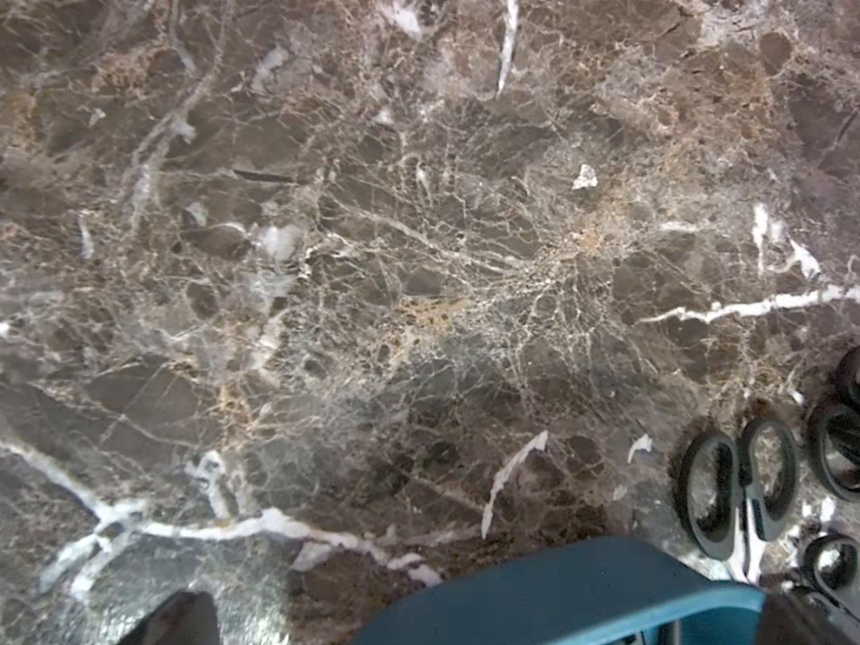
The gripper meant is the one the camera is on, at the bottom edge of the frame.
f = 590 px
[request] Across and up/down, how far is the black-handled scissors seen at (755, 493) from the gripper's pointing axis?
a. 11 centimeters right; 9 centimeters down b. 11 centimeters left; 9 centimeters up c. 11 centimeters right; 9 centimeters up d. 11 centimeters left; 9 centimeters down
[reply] a
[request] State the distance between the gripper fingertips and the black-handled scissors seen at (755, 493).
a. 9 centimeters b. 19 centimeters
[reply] b
